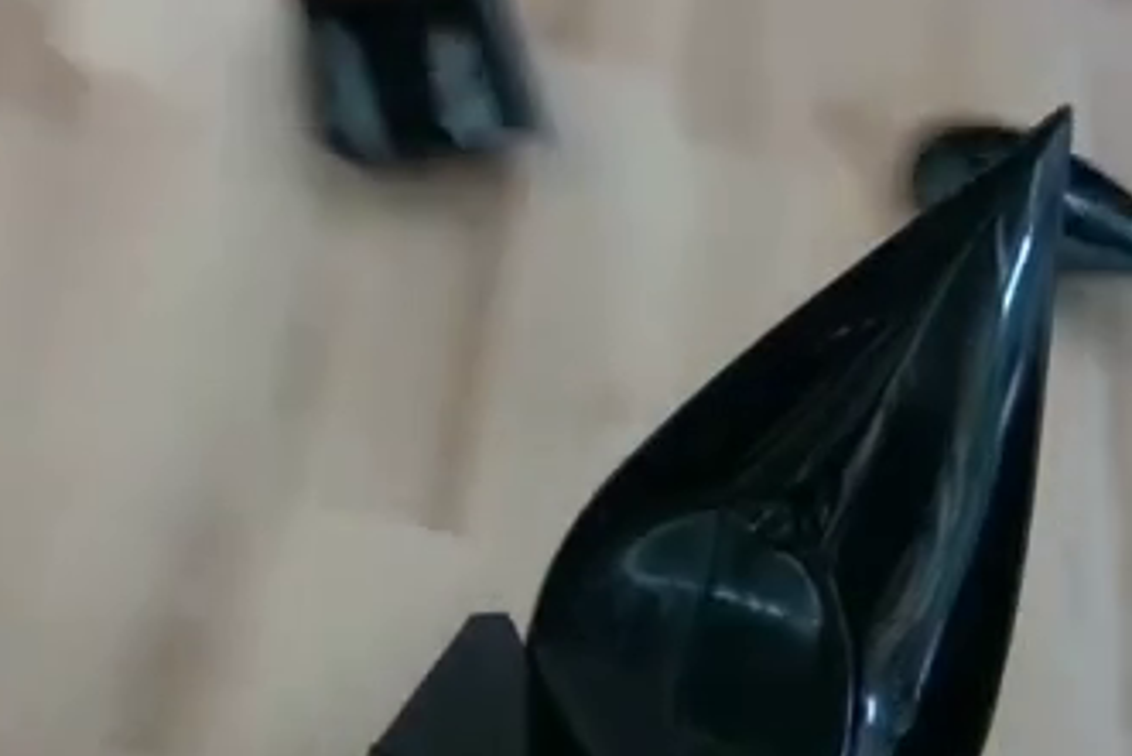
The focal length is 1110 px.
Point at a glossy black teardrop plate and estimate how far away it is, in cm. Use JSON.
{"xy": [781, 583], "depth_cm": 12.1}
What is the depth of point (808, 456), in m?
0.123
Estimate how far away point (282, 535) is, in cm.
26.1
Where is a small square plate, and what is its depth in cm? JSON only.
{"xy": [415, 46], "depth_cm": 30.3}
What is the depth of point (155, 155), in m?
0.291
